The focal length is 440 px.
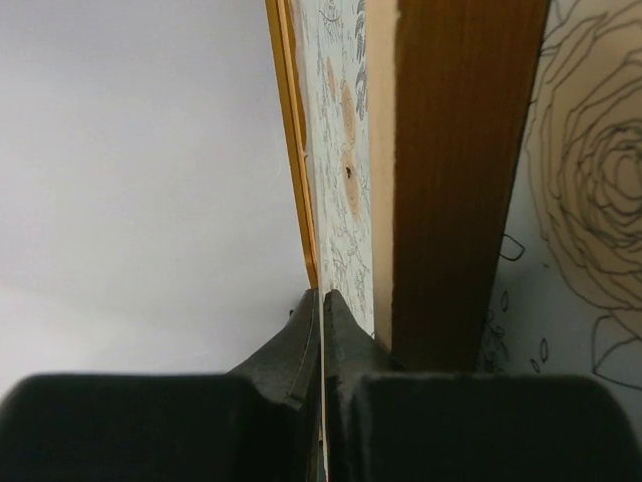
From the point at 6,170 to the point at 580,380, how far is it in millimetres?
561

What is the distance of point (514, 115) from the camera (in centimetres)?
6.2

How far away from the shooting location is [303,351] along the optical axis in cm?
8.9

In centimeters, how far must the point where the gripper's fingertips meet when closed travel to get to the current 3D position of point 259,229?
47.5

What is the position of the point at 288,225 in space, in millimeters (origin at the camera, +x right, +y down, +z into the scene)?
(-46, -22, 620)

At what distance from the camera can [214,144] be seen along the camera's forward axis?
1.597ft

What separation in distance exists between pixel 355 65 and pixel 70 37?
1.071 ft

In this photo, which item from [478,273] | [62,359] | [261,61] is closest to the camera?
[478,273]

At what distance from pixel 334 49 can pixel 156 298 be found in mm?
598

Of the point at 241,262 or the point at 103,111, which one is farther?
the point at 241,262

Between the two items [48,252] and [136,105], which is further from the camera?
[48,252]

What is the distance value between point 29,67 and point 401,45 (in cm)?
44.3

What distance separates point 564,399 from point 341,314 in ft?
0.271

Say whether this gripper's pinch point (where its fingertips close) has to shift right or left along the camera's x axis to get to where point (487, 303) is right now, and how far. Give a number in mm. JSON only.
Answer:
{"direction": "right", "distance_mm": 33}

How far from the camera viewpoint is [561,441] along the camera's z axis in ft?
0.098

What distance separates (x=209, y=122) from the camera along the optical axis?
0.462 metres

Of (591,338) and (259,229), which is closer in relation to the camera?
(591,338)

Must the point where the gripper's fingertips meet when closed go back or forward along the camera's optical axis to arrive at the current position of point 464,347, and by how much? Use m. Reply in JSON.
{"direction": "back", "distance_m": 0.054}

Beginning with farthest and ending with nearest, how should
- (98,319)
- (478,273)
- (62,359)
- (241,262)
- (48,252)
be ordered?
(62,359) > (98,319) > (241,262) > (48,252) > (478,273)

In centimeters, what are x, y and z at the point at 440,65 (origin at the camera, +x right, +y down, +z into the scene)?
(1.6, -2.3, 5.6)

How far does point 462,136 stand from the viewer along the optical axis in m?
0.063

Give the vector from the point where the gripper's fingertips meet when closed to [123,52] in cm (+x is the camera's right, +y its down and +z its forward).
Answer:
(-17.8, -18.9, 24.1)

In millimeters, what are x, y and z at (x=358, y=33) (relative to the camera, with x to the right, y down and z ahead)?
(13, -72, 150)

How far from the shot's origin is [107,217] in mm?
541

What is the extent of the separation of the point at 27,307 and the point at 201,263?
0.272 m

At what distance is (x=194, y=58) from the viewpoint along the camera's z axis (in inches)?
16.00

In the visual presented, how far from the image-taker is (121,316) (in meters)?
0.718
